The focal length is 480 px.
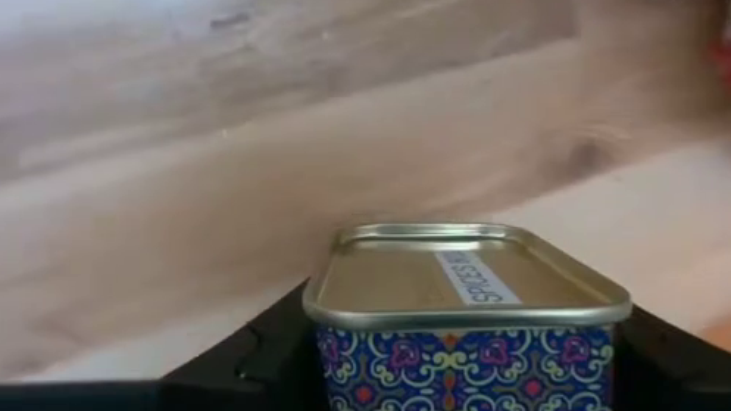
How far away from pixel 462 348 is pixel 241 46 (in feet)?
0.283

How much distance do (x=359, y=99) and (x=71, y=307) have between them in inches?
3.32

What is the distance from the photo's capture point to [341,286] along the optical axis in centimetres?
8.3

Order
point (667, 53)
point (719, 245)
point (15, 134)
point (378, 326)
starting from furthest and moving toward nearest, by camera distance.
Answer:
point (719, 245), point (667, 53), point (15, 134), point (378, 326)

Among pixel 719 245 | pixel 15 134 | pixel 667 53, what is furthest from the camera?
pixel 719 245

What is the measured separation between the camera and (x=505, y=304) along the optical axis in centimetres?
6.9

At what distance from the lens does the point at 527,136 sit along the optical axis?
5.40 inches

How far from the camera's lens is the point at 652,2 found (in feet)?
0.459

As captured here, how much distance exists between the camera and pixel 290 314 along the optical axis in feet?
0.260

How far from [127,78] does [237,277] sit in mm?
53

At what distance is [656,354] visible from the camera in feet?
0.203

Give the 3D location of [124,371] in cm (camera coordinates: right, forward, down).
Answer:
(-5.9, 12.1, 4.1)

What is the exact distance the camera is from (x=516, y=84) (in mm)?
134

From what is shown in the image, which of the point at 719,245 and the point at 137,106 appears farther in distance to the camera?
the point at 719,245

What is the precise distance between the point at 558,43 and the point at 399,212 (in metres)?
0.068

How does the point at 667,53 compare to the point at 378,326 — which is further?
the point at 667,53

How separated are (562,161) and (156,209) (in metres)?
0.114

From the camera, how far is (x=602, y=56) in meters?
0.139

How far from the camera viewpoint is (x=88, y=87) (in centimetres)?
10.8

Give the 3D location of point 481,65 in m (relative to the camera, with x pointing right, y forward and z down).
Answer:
(0.032, 0.130, -0.039)

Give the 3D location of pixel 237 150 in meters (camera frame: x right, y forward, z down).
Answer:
(-0.031, 0.118, -0.013)

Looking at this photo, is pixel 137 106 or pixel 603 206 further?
pixel 603 206

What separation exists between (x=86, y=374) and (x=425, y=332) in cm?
9.5
